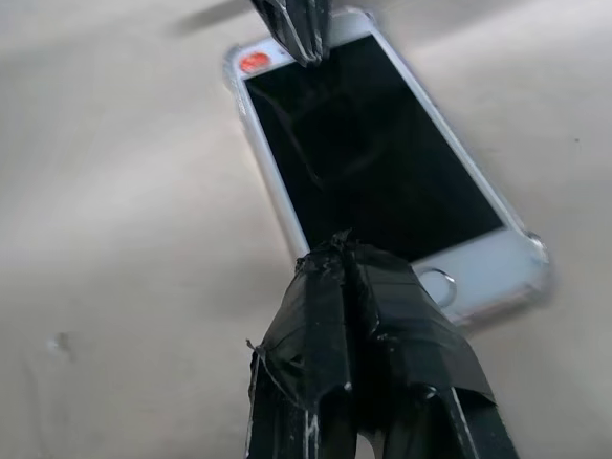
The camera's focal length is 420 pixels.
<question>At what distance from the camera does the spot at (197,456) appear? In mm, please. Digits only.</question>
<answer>89</answer>
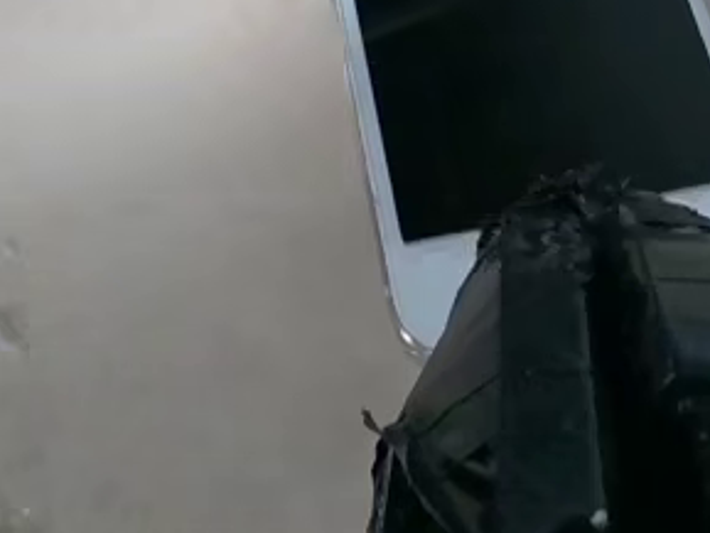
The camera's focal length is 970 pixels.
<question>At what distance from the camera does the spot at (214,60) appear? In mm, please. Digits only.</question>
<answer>161</answer>
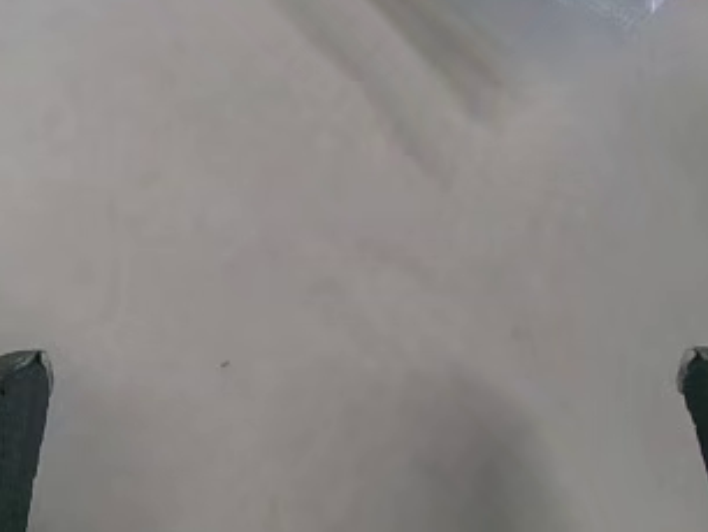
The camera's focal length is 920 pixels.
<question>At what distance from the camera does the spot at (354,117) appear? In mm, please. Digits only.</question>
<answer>151</answer>
